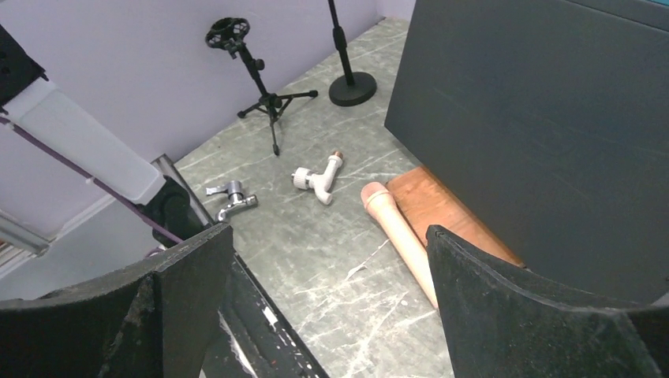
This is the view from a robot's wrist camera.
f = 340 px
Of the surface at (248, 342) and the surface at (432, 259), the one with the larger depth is the surface at (248, 342).
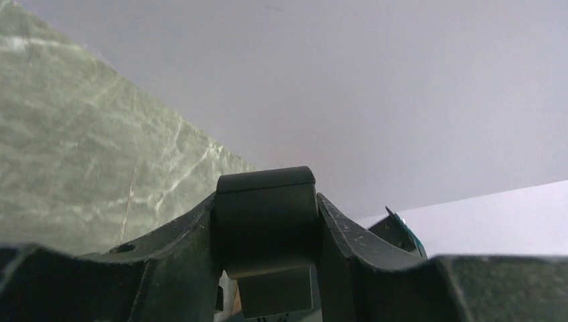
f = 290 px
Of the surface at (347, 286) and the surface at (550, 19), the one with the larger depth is the surface at (550, 19).
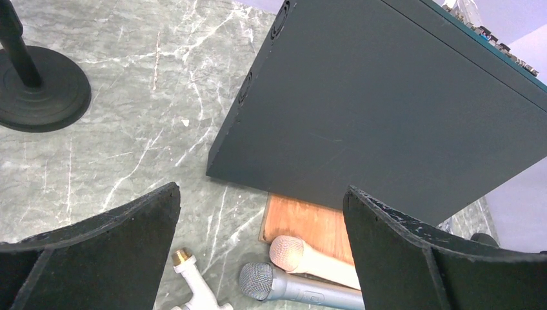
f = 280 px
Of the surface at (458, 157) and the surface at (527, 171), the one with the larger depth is the surface at (527, 171).
